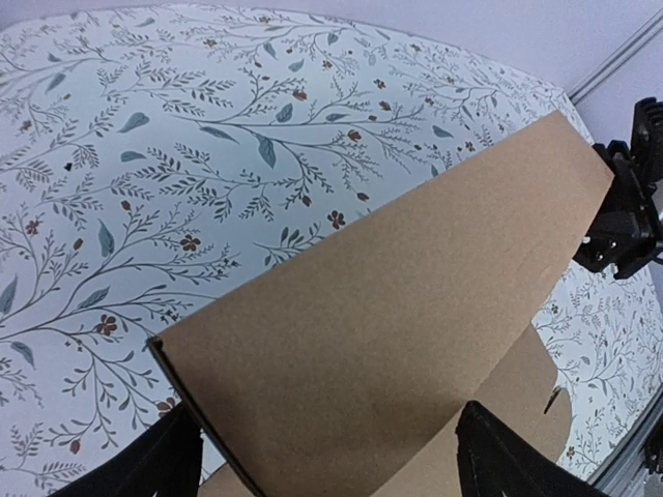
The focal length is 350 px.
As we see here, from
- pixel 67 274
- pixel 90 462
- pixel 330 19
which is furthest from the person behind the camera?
pixel 330 19

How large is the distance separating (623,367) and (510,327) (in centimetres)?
52.1

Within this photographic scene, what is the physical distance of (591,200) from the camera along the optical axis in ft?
0.536

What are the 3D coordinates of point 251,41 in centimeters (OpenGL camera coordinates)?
(-9.2, 24.0, -36.9)

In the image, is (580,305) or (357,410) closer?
(357,410)

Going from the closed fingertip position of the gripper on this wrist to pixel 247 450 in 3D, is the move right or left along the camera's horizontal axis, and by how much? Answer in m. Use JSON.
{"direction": "left", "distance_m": 0.020}

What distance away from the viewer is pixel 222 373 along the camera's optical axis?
7.8cm

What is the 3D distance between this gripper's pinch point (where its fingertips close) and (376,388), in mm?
20

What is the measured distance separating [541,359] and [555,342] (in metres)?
0.043

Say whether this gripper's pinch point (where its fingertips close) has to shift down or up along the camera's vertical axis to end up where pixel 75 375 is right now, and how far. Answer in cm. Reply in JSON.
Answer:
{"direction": "down", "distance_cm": 4.1}

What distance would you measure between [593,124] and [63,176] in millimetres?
1035

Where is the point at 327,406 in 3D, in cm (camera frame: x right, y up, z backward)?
(0.0, -4.1, -8.2)

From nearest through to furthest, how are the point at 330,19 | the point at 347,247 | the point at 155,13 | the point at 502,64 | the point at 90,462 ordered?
1. the point at 347,247
2. the point at 90,462
3. the point at 155,13
4. the point at 330,19
5. the point at 502,64

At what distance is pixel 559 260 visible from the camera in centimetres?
12.9

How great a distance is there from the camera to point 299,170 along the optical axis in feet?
1.053

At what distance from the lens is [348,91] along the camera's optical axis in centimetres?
38.7

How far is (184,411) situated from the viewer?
84mm

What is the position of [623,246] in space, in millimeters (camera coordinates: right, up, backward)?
(208, -3, -190)

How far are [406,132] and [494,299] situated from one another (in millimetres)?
322

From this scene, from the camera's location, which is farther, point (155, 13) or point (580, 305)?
point (580, 305)

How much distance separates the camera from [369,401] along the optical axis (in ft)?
0.281

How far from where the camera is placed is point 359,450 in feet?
0.261

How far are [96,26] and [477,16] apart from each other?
1.856 feet

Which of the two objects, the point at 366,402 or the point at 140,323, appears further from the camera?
the point at 140,323

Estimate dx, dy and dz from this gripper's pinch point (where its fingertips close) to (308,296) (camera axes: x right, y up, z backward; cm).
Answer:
(-0.6, 3.8, 0.0)

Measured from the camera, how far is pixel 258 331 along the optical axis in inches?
3.35

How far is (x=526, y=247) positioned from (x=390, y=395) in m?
0.082
